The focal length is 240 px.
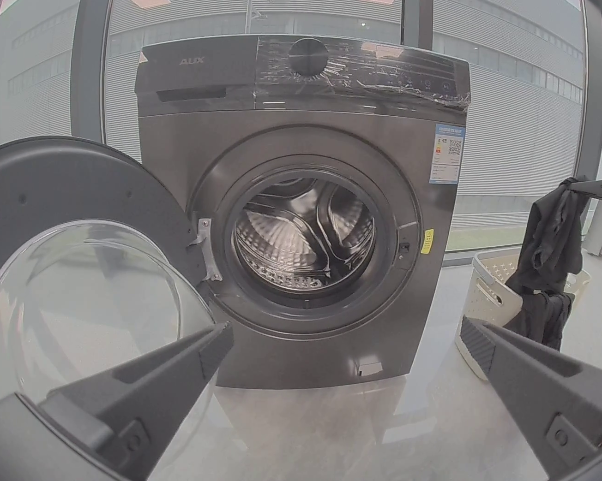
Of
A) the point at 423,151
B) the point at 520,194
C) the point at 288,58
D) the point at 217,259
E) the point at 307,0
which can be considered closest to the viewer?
the point at 288,58

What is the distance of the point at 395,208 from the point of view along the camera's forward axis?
1.391 ft

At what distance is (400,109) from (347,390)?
2.429ft

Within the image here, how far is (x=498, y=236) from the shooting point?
3.984 feet

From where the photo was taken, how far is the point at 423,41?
25.49 inches

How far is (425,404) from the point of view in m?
0.571

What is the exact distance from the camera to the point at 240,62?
0.997 feet

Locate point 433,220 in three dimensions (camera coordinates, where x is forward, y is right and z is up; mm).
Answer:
(425, 259, 34)

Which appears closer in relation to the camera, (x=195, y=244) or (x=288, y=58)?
(x=288, y=58)

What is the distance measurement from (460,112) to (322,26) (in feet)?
2.719

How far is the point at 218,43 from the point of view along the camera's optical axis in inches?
11.62

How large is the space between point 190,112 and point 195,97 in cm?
2.6

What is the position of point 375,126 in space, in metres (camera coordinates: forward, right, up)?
(0.347, 0.118, 0.185)

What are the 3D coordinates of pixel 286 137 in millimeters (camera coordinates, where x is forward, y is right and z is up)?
(369, -26, 167)

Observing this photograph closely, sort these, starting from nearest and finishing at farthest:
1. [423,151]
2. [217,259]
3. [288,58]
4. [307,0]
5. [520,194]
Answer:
[288,58], [423,151], [217,259], [307,0], [520,194]

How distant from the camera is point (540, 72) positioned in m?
0.729

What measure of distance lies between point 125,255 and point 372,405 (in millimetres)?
691

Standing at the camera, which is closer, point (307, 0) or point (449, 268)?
point (307, 0)

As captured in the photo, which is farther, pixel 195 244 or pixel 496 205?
pixel 496 205

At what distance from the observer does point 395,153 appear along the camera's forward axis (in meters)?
0.368

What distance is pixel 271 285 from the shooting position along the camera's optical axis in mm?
572

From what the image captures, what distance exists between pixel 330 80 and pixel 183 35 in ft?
3.229

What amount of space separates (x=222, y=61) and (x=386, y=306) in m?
0.574
